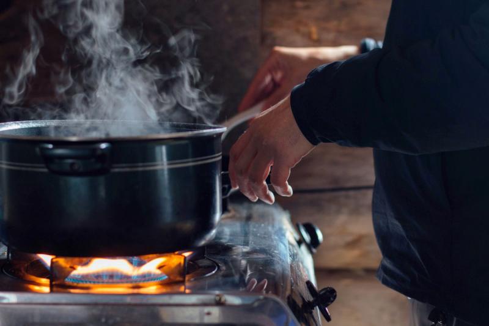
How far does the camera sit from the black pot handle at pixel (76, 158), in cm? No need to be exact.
89 cm
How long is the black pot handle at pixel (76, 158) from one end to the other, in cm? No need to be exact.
8 cm
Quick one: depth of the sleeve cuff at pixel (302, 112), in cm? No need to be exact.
99 cm
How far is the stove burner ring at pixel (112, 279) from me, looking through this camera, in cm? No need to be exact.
98 cm
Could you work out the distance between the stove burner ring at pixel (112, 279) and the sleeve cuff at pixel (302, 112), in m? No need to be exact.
0.30 m
